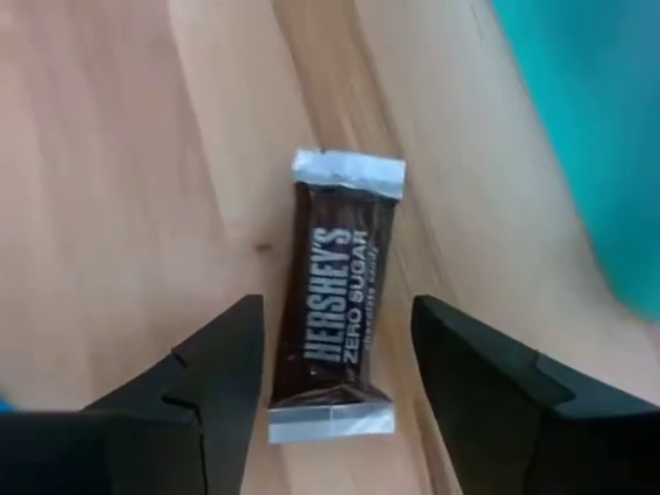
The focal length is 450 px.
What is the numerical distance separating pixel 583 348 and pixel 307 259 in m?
0.087

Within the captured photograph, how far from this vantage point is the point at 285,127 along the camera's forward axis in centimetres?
13.1

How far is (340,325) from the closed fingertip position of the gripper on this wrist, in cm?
0.7

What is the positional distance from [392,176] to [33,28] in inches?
4.41

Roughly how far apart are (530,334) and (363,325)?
5.3 cm

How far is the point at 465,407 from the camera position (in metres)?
0.084

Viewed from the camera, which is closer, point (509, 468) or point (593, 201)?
point (509, 468)

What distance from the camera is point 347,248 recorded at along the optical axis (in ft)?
0.385

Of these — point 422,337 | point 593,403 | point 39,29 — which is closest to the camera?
point 593,403

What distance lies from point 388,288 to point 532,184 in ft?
0.181

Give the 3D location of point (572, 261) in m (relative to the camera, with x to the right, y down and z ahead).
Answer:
(0.073, 0.004, 0.137)

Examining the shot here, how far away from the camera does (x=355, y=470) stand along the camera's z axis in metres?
0.123

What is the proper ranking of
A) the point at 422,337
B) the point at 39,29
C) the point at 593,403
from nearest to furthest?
the point at 593,403, the point at 422,337, the point at 39,29

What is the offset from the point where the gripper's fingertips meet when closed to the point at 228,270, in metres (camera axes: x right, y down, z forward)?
(-0.034, -0.012, 0.015)

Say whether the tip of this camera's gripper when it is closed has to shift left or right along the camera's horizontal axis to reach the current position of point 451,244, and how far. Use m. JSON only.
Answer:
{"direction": "right", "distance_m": 0.030}

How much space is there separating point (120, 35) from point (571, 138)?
13.3 cm

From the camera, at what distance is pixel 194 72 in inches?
5.07

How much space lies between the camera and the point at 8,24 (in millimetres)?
123

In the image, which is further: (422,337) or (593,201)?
(593,201)

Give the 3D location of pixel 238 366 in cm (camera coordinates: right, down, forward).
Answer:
(-1.6, 2.0, 7.6)

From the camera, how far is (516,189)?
0.452 ft

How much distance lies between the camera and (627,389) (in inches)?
5.33

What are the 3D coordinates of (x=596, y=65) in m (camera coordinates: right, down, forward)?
(0.065, -0.045, 0.111)

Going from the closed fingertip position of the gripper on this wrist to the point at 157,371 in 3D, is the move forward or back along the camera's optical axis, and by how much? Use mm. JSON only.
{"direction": "back", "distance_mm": 43}

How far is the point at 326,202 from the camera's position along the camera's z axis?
119 millimetres

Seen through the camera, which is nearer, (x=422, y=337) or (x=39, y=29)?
(x=422, y=337)

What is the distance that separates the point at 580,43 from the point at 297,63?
75mm
